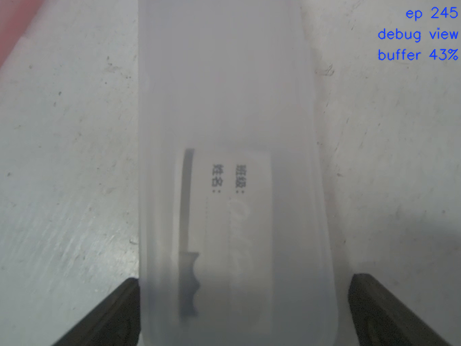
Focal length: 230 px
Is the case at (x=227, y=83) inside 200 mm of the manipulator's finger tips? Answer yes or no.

Yes.

